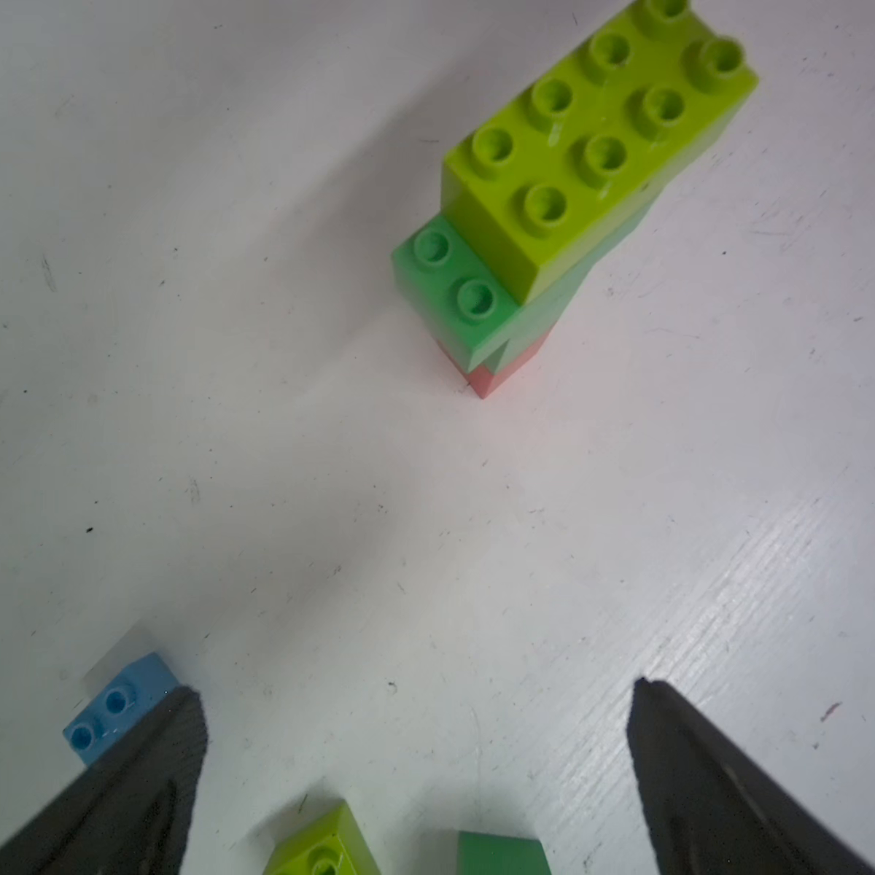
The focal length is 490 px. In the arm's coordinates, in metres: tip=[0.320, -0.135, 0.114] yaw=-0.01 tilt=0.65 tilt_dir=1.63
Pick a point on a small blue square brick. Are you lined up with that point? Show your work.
Small blue square brick: at (138, 687)
Going straight down, the gripper lands at: (438, 612)
Gap right in the image ≈ -0.110 m
Gap up in the image ≈ -0.021 m
Image right, in the arm's axes = (cos(yaw), sin(yaw)) = (cos(-0.01), sin(-0.01)) = (1.000, -0.010)
Image up, in the arm's axes = (-sin(yaw), cos(yaw)) = (0.010, 1.000)
Move = gap right × image right + gap up × image up = -0.110 × (1.000, -0.010) + (-0.021) × (0.010, 1.000) = (-0.110, -0.020) m
New position = tip + move = (0.320, -0.135) + (-0.110, -0.020) = (0.210, -0.155) m
Distance to move = √((-0.110)² + (-0.020)²) = 0.112 m
Lined up (within 0.02 m)? 0.112 ≥ 0.02, so no
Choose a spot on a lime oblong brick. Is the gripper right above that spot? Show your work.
Lime oblong brick: at (585, 147)
Going straight down, the gripper lands at: (438, 612)
Gap right in the image ≈ 0.034 m
Gap up in the image ≈ 0.104 m
Image right, in the arm's axes = (cos(yaw), sin(yaw)) = (cos(-0.01), sin(-0.01)) = (1.000, -0.010)
Image up, in the arm's axes = (-sin(yaw), cos(yaw)) = (0.010, 1.000)
Move = gap right × image right + gap up × image up = 0.034 × (1.000, -0.010) + 0.104 × (0.010, 1.000) = (0.035, 0.104) m
New position = tip + move = (0.320, -0.135) + (0.035, 0.104) = (0.355, -0.031) m
Distance to move = √(0.035² + 0.104²) = 0.110 m
Lined up (within 0.02 m)? 0.110 ≥ 0.02, so no
